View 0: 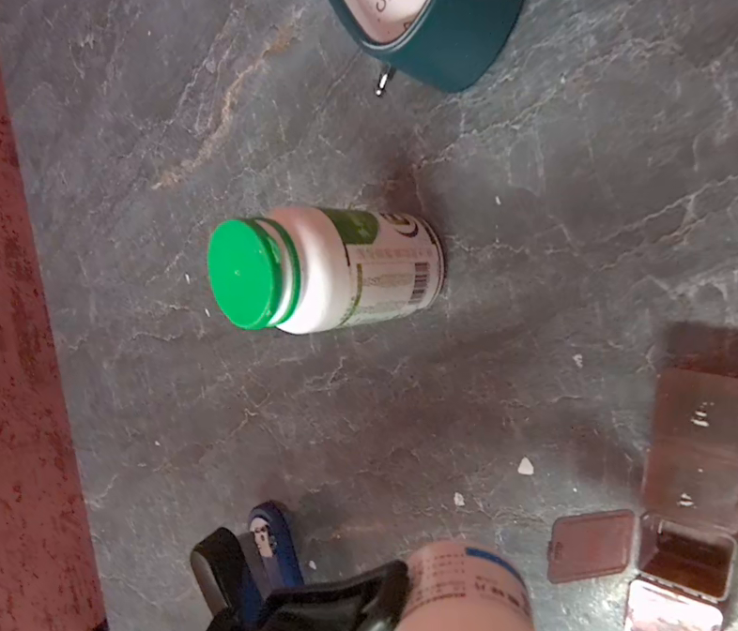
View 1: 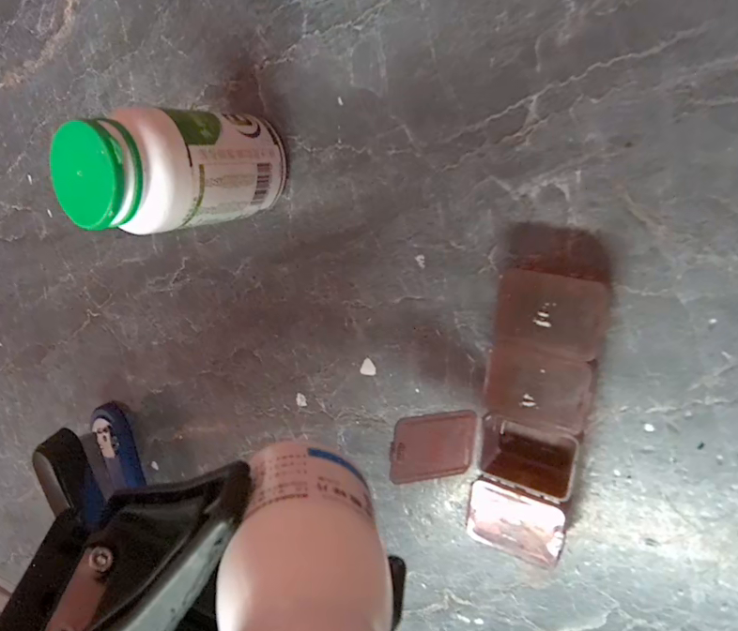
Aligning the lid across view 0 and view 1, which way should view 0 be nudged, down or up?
up
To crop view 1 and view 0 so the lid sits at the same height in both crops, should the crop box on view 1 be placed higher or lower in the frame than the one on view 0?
higher
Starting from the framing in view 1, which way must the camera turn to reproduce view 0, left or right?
left
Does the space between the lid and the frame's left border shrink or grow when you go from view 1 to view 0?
grow
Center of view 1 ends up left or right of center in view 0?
right
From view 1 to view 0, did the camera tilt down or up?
up
